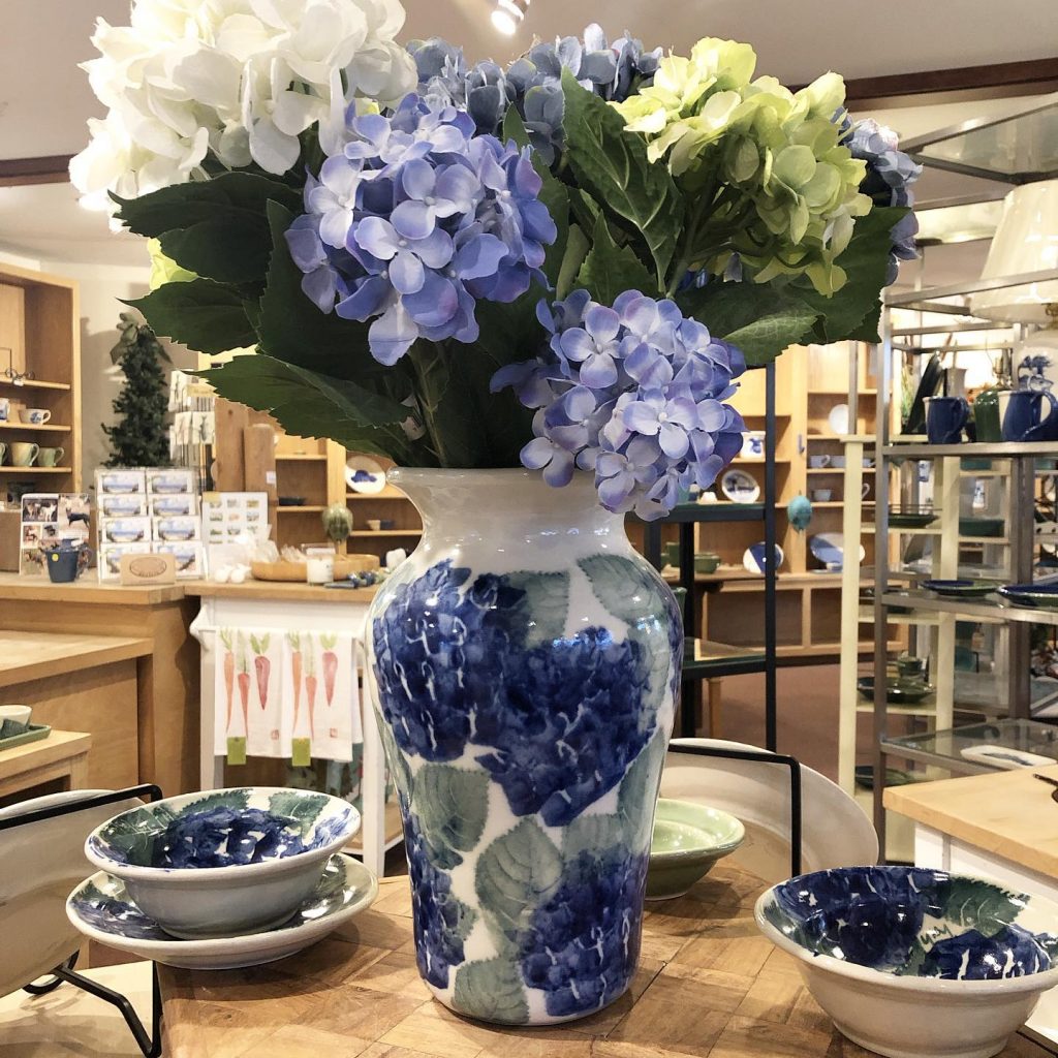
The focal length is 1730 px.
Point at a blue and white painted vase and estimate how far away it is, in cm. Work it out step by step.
Pixel: (524, 737)
Edge pixels: (516, 470), (536, 1024)
Size in the image = √((536 − 516)² + (1024 − 470)²) = 554 px
Physical size ≈ 31.9 cm
Distance = focal length × physical size ÷ size in the image = 1730 × 31.9 ÷ 554 = 99.6 cm
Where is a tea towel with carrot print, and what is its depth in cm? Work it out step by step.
Pixel: (320, 696)
Edge pixels: (316, 631), (324, 758)
Size in the image = √((324 − 316)² + (758 − 631)²) = 127 px
Physical size ≈ 23.7 cm
Distance = focal length × physical size ÷ size in the image = 1730 × 23.7 ÷ 127 = 322.8 cm
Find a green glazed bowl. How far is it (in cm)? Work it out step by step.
Pixel: (688, 845)
Edge pixels: (647, 898), (718, 809)
Size in the image = √((718 − 647)² + (898 − 809)²) = 114 px
Physical size ≈ 8.0 cm
Distance = focal length × physical size ÷ size in the image = 1730 × 8.0 ÷ 114 = 121.4 cm
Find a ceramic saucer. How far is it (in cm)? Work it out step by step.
Pixel: (221, 953)
Edge pixels: (82, 931), (369, 906)
Size in the image = √((369 − 82)² + (931 − 906)²) = 288 px
Physical size ≈ 18.0 cm
Distance = focal length × physical size ÷ size in the image = 1730 × 18.0 ÷ 288 = 108.1 cm
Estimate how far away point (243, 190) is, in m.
0.919
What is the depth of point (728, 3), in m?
3.481
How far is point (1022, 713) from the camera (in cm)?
324.4
